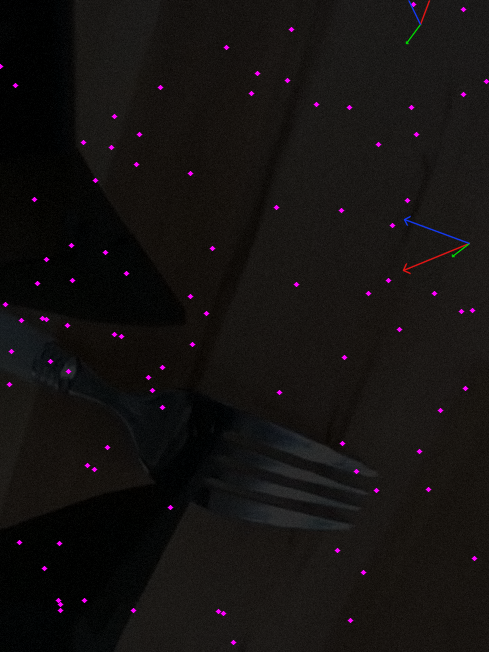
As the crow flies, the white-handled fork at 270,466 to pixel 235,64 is 0.094 meters.
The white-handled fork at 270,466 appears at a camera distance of 0.092 meters.
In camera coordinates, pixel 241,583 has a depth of 0.103 meters.
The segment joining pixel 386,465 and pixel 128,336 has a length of 0.070 meters.
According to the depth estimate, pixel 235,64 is 0.109 meters from the camera.
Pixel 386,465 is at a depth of 0.096 meters.
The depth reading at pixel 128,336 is 0.113 meters.
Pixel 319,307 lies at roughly 0.101 meters from the camera.
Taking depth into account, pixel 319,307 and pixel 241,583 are 0.070 meters apart.
